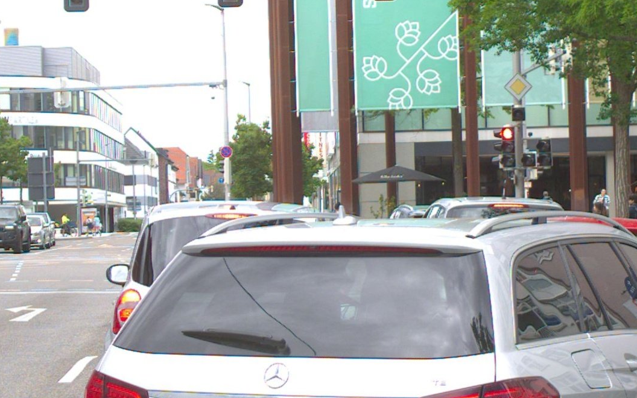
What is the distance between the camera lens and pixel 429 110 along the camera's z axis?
7909 cm

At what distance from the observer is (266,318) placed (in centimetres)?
683

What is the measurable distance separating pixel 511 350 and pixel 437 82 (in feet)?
214

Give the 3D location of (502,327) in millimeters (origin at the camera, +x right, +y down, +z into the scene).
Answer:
(594, 412, 6664)

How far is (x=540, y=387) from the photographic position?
6.68 metres

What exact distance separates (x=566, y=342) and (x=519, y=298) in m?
0.25

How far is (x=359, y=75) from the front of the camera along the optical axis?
234 ft

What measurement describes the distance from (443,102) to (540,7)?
38.8 meters

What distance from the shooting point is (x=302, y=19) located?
234ft

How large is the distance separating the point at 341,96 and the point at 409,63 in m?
2.60

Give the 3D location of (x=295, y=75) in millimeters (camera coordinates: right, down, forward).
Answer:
(-848, -4569, 77184)

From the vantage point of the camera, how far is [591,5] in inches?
1165

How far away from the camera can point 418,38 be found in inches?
2815

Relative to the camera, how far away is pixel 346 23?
71.4m

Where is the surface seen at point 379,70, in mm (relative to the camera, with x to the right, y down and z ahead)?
(2115, -4384, 71439)

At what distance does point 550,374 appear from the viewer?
262 inches

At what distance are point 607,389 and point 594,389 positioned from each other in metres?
0.15

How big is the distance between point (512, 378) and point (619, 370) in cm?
92
